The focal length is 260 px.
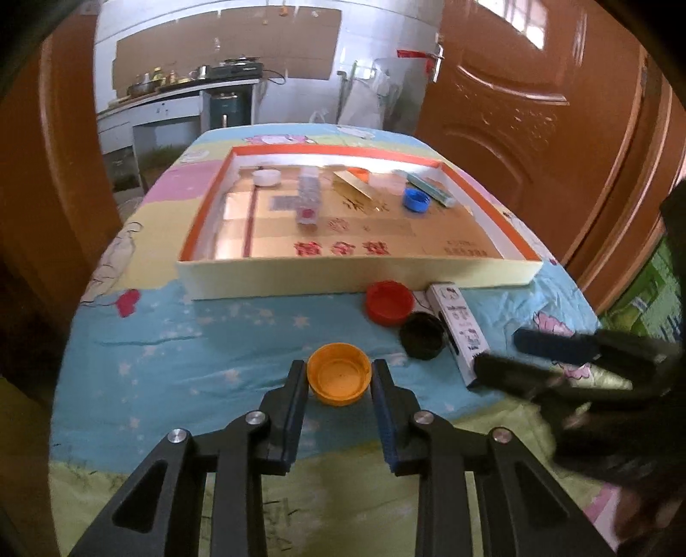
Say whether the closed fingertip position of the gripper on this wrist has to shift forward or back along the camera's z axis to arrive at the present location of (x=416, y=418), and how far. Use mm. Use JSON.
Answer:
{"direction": "back", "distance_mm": 54}

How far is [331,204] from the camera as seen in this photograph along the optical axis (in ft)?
0.798

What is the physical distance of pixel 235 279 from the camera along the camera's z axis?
14.7cm

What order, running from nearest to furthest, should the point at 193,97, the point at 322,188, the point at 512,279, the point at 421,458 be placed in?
the point at 421,458, the point at 512,279, the point at 322,188, the point at 193,97

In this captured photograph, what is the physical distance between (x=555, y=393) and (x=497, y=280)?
148 millimetres

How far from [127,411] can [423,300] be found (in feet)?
0.667

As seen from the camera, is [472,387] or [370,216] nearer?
[472,387]

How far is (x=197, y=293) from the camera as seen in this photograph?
0.150 metres

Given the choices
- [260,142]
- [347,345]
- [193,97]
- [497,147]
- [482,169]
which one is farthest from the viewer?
[193,97]

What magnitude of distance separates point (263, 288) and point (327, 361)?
6.5 cm

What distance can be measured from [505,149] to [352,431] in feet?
2.613

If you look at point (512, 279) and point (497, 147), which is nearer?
point (512, 279)

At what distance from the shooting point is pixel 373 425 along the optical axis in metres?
0.122

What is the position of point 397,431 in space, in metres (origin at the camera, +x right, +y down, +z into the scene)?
(0.018, 0.041, 0.074)

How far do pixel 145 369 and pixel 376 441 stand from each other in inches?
5.16

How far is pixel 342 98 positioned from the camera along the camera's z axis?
1.556 metres

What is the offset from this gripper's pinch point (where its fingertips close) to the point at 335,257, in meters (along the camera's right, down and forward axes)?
(-0.003, -0.059, 0.020)

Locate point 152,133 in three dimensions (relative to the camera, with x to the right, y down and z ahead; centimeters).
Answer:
(-131.4, -115.6, 120.3)

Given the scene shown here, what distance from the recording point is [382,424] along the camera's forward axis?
86 mm

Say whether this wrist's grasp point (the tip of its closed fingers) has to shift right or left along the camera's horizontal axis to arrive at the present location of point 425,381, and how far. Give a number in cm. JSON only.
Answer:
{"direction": "right", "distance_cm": 4.9}

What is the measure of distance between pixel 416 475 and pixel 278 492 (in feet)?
0.218

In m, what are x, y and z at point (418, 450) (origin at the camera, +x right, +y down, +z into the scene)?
(0.023, 0.045, 0.068)

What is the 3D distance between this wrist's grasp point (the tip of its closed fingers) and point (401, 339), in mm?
43

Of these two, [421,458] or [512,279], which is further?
[512,279]

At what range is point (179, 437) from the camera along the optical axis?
0.061 metres

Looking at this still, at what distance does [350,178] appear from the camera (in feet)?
0.814

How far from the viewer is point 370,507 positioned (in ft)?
0.304
